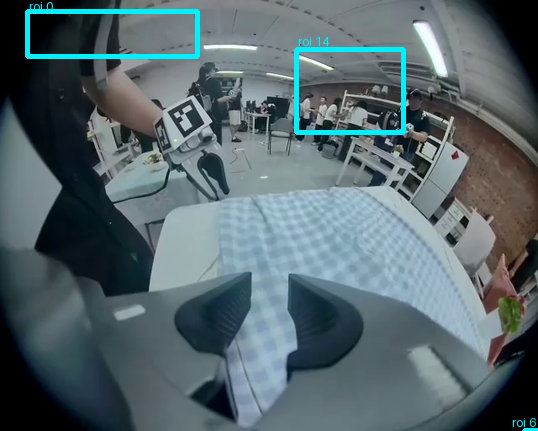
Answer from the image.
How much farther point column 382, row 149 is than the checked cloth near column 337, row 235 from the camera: 98.3 cm.
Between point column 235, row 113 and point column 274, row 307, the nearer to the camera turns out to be point column 274, row 307.
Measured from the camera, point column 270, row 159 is 247.5 cm away.
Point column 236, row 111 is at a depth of 299.3 cm.
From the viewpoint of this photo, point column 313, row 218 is 21.4 cm away.
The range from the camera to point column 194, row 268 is 13.6 cm.
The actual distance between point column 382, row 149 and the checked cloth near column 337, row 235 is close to 178.7 cm.
